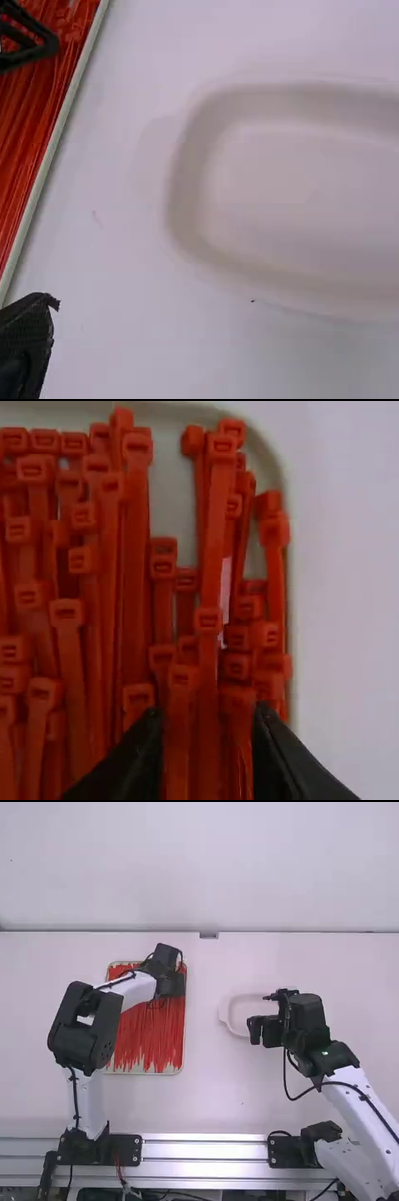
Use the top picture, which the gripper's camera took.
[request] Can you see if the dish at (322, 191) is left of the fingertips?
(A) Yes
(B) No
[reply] B
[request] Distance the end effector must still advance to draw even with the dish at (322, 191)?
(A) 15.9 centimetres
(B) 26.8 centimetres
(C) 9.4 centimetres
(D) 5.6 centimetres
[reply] A
